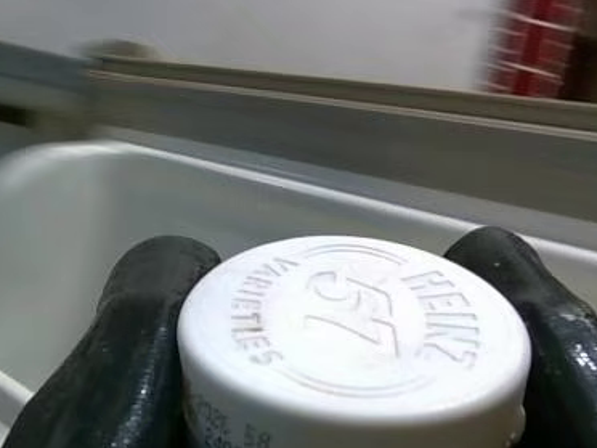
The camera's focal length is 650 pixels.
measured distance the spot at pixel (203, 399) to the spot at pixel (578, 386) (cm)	3.6
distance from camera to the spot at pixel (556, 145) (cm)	21.0
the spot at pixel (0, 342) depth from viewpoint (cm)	23.5
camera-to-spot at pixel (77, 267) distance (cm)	25.8
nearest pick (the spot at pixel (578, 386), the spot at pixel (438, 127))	spot at pixel (578, 386)
